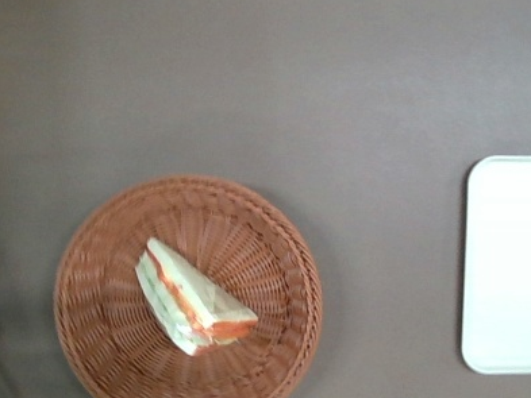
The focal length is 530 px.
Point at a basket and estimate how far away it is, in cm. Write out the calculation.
Pixel: (241, 242)
Opposite edges: (54, 305), (320, 305)
Size in pixels = 320 - 54 = 266 px
Actual size: about 29.2 cm
Distance = focal length * actual size / size in pixels = 530 * 29.2 / 266 = 58.2 cm
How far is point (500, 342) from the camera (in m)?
0.647
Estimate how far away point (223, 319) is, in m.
0.559
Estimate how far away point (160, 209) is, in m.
0.597
